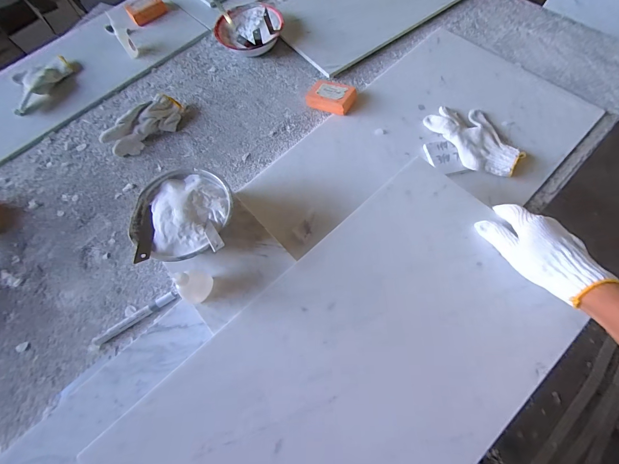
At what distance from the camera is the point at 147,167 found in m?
0.604

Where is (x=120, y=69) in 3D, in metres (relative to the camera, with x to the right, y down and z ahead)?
(-0.474, -0.408, 0.722)

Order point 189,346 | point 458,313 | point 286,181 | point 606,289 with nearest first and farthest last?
point 606,289, point 458,313, point 189,346, point 286,181

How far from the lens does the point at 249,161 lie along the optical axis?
1.958ft

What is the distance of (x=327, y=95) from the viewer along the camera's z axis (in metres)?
0.600

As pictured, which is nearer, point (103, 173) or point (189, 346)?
point (189, 346)

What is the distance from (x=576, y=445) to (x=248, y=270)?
138.9cm

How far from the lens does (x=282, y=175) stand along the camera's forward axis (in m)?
0.548

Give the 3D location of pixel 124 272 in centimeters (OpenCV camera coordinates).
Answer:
(-33.7, 7.4, 52.3)

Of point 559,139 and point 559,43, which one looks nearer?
point 559,139

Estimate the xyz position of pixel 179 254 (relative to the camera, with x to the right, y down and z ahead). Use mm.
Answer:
(-177, 30, 394)

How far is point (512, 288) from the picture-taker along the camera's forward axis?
38.3 centimetres

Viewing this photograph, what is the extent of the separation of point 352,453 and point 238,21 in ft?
2.886

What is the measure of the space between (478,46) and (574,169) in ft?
1.154

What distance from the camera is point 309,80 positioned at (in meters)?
0.670

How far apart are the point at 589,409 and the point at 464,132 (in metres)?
1.221

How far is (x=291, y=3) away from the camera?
2.489ft

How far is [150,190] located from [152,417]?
0.304 meters

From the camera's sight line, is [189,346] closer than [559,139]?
Yes

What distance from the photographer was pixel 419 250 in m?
0.403

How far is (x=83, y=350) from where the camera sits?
47.5 cm

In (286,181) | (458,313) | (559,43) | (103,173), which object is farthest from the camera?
(559,43)

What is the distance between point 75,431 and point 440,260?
23.03 inches
